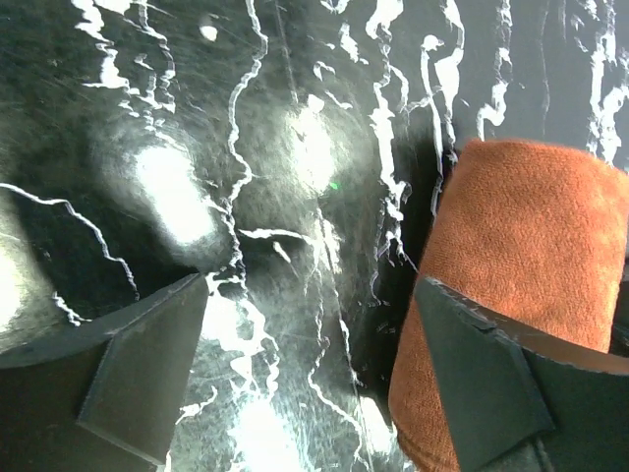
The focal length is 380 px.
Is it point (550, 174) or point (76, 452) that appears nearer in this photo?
point (76, 452)

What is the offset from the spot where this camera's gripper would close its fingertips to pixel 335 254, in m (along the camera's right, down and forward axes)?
(0.011, -0.012, 0.034)

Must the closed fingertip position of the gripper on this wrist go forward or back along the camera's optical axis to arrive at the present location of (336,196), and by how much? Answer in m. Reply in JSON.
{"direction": "forward", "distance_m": 0.028}

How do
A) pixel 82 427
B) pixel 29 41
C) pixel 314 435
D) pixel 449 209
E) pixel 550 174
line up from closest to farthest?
pixel 82 427 → pixel 29 41 → pixel 550 174 → pixel 449 209 → pixel 314 435

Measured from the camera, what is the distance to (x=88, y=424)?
0.073 meters

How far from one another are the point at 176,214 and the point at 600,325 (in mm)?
173

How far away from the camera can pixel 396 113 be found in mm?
184

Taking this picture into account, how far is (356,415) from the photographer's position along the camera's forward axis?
0.703 feet

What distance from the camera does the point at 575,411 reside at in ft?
0.205

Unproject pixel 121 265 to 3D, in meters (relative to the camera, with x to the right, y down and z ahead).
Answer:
(-0.070, 0.010, 0.138)

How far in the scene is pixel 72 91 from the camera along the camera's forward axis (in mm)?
120

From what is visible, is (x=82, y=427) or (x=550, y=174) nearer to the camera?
(x=82, y=427)

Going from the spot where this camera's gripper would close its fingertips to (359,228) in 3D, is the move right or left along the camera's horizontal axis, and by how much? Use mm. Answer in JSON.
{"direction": "right", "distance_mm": 23}

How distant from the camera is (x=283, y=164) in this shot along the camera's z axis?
16.0 cm

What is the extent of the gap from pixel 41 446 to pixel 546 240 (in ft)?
0.556

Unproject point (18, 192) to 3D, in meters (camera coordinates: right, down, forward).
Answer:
(-0.093, -0.015, 0.118)

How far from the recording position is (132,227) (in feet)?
0.449

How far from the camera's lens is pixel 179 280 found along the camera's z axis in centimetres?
13.9

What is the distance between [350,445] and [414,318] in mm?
91

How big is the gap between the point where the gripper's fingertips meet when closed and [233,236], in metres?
0.038

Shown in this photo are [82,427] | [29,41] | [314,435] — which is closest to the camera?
[82,427]

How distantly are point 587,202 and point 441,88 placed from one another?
0.088m

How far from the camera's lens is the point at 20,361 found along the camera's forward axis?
0.066 m

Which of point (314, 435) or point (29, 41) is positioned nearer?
point (29, 41)

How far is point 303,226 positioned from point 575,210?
110mm

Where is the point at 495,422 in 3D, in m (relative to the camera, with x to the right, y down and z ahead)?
(0.042, 0.043, 0.089)

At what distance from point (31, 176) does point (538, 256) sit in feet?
0.609
